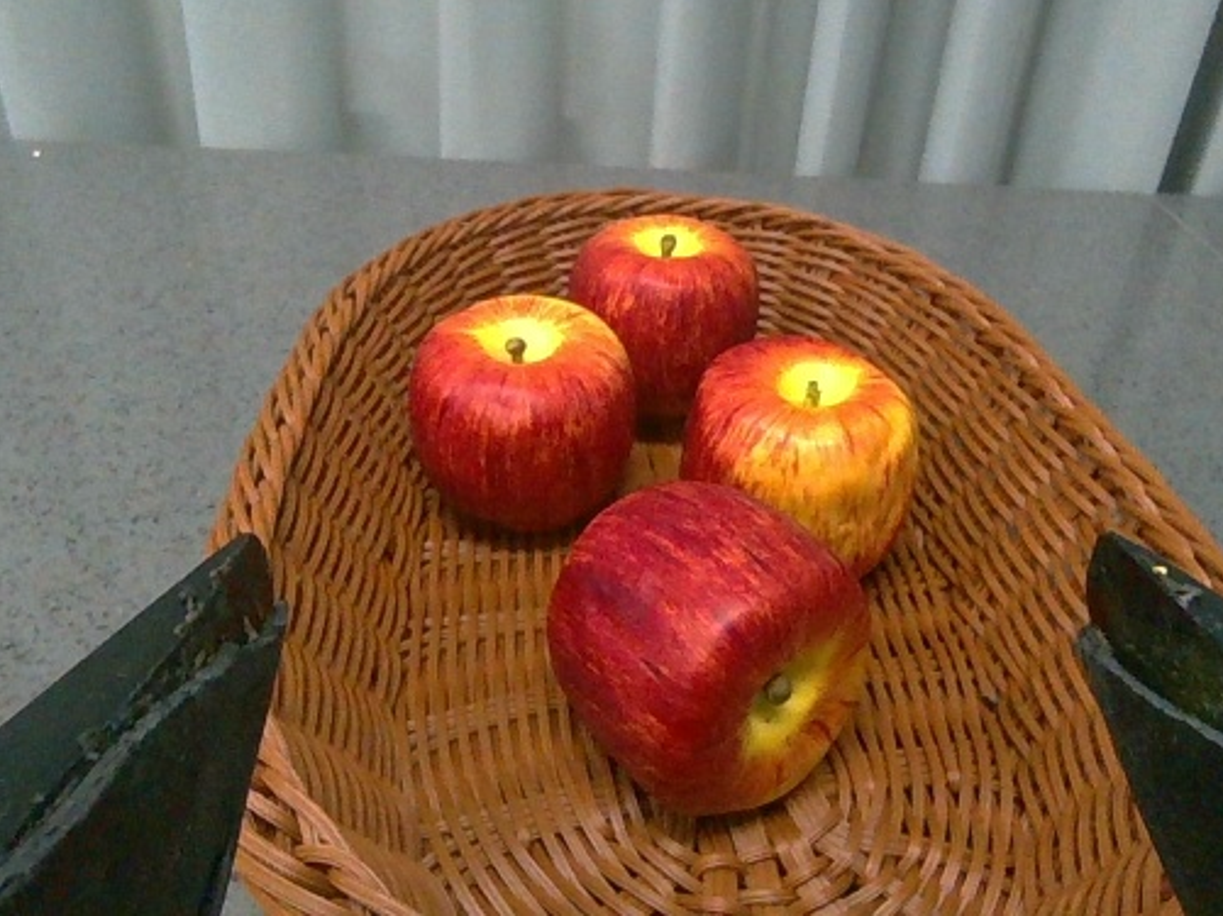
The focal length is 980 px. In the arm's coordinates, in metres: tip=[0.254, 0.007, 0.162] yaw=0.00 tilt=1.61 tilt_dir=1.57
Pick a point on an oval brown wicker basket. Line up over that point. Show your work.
Oval brown wicker basket: pixel (330, 550)
Going straight down, the gripper lands: below the image
Offset right in the image ≈ -0.071 m
Offset up in the image ≈ 0.124 m
Image right, in the arm's axes = (cos(yaw), sin(yaw)) = (cos(0.00), sin(0.00)) = (1.000, 0.000)
Image up, in the arm's axes = (-sin(yaw), cos(yaw)) = (0.000, 1.000)
Move = offset right × image right + offset up × image up = -0.071 × (1.000, 0.000) + 0.124 × (0.000, 1.000) = (-0.071, 0.124) m
New position = tip + move = (0.254, 0.007) + (-0.071, 0.124) = (0.183, 0.131) m
Distance to move = √((-0.071)² + 0.124²) = 0.143 m
Lined up before moving (within 0.02 m)? 0.143 ≥ 0.02, so no
